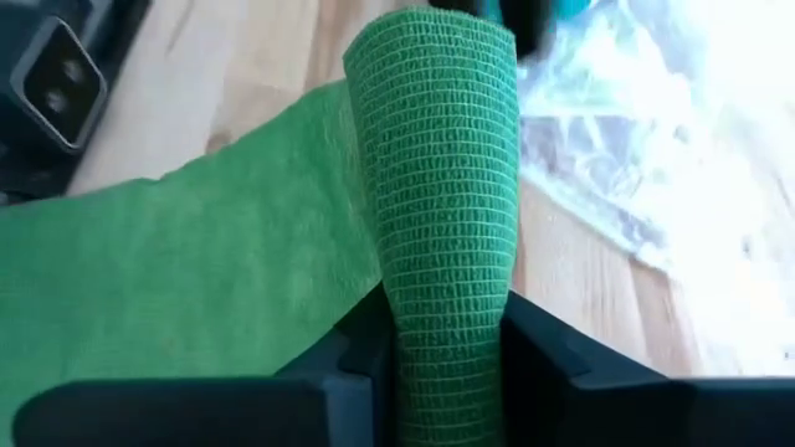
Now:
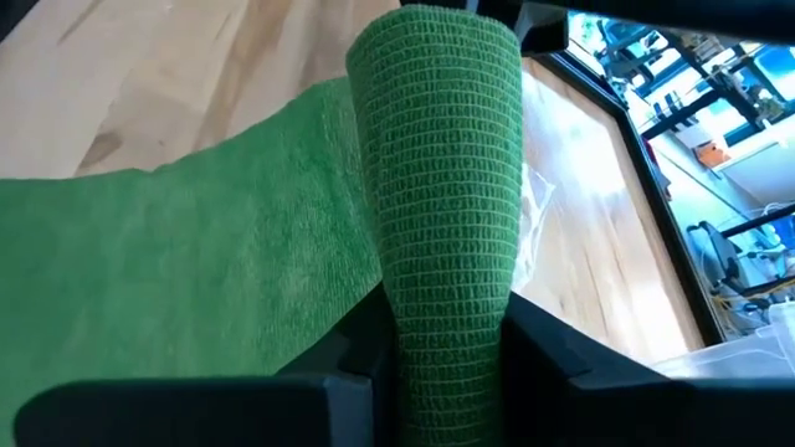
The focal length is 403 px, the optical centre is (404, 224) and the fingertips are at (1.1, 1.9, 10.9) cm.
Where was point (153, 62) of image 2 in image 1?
[246, 54]
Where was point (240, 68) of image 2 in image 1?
[328, 39]
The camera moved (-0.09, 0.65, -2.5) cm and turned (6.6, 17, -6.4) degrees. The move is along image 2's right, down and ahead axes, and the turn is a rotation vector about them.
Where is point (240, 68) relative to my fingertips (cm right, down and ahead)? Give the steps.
Match in image 1: (328, 39)
Lens distortion: small, but the point shifts too little to triangulate reliably
Estimated depth ≈ 28.3 cm
Right of the camera ≈ -11.6 cm
Down from the camera ≈ -11.1 cm
Offset = (right, down, depth) - fingertips = (-11.6, -11.1, 28.3) - (1.1, 1.9, 10.9) = (-12.7, -13.0, 17.4) cm
Would closing now pinch that exact spot? no
